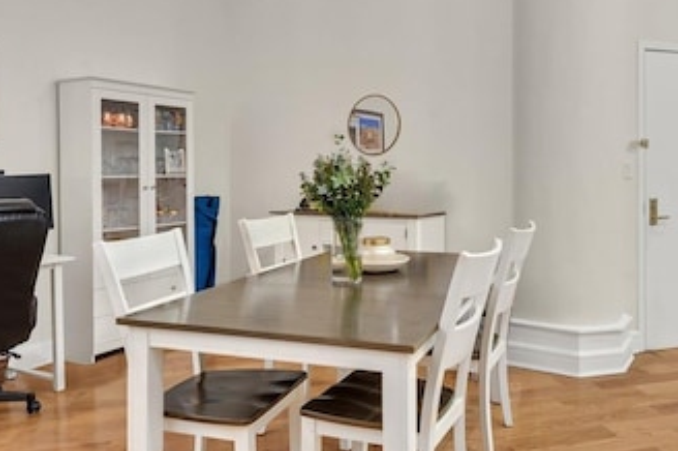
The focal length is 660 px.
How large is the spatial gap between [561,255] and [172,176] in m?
2.77

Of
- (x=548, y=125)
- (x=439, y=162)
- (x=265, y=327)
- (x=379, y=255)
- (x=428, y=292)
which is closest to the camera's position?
(x=265, y=327)

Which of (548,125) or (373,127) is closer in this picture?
(548,125)

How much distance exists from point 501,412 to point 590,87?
1.85 meters

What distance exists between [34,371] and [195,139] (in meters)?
2.04

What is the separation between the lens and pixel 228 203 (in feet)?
18.2

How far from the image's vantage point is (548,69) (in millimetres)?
3656

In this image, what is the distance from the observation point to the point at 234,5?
538 centimetres

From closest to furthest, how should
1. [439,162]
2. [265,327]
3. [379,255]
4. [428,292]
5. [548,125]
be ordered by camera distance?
[265,327] → [428,292] → [379,255] → [548,125] → [439,162]

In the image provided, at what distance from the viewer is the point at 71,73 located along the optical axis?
4.40m

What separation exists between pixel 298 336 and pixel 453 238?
2.75m

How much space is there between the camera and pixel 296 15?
5052mm

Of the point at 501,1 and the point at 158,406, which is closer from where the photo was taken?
the point at 158,406

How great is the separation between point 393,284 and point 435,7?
8.51 ft

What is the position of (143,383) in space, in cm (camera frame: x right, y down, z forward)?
(-54, 44, 200)

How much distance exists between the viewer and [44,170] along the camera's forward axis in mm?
4302

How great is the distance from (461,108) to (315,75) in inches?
49.7

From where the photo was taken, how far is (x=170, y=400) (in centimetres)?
222

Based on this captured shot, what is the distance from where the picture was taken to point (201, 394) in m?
2.26

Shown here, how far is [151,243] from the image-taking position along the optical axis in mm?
2538

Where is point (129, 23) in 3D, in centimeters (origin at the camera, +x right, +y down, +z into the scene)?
(-145, -143, 475)

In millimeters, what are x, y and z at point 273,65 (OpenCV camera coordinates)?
(-494, -1270, 5207)

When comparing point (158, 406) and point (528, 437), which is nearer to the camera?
point (158, 406)
